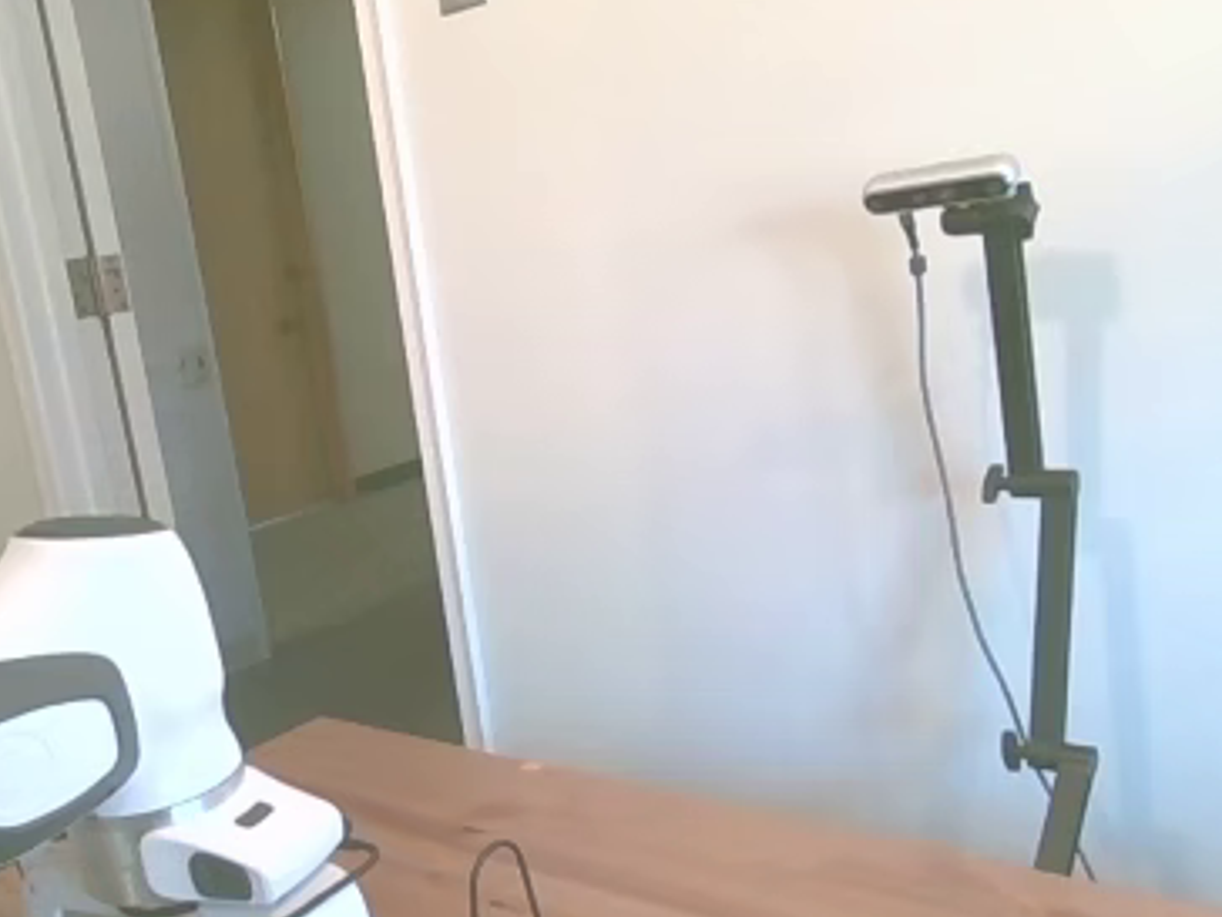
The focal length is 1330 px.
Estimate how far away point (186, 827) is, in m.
0.611
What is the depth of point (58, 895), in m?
0.677
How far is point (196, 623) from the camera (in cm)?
61.1
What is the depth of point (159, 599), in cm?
59.3
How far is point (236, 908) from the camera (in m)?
0.611
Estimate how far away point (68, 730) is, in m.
0.547
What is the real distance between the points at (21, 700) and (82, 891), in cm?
17.6
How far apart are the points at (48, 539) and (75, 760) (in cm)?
9.9
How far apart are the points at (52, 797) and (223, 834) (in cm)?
9.0
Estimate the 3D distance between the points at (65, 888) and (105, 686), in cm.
16.8
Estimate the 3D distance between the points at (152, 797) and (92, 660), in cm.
7.8
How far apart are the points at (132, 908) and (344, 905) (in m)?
0.104
